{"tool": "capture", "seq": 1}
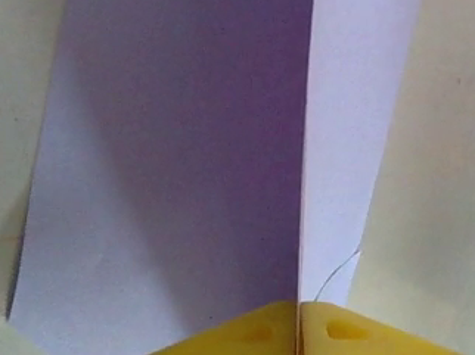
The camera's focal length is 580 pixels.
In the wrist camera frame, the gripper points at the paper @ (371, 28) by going up.
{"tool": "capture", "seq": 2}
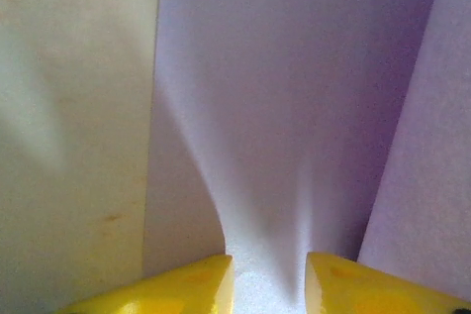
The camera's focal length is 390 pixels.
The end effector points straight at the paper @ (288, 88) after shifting 0.005 m to the right and 0.044 m up.
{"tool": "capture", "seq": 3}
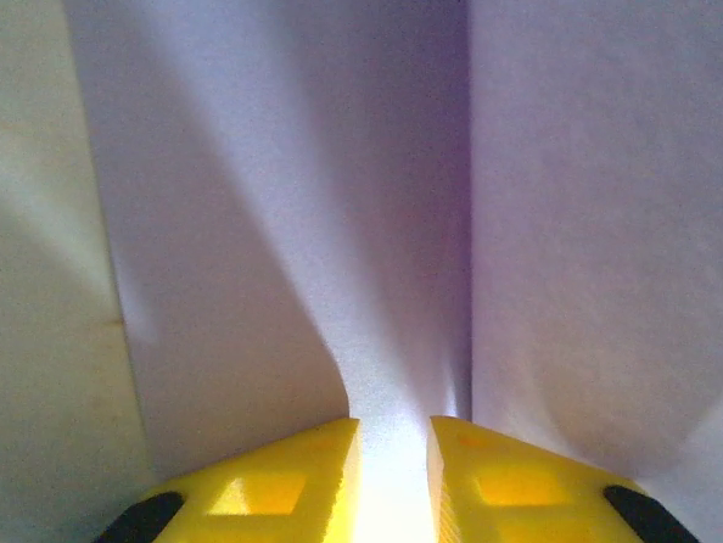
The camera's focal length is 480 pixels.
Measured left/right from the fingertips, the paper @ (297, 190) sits 0.013 m to the left.
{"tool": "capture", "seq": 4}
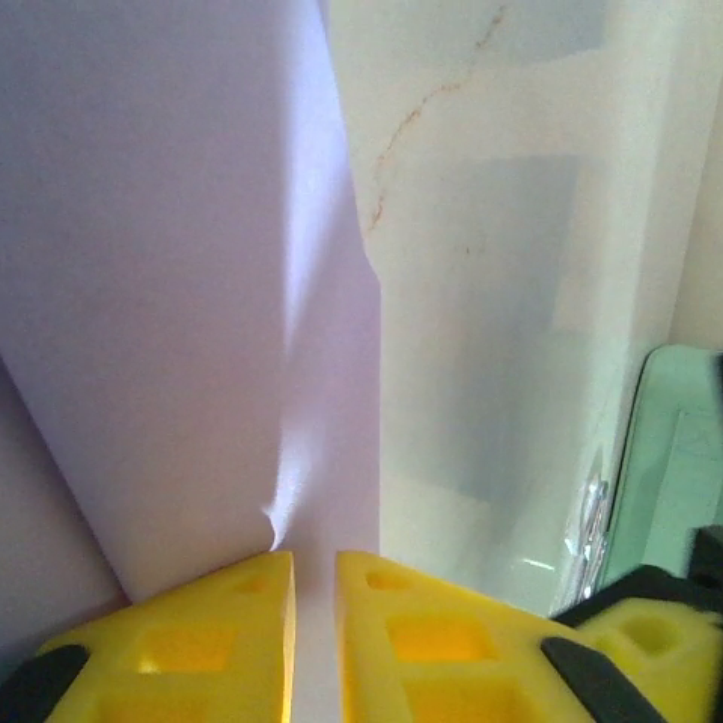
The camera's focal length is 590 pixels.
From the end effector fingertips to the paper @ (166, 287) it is 0.052 m.
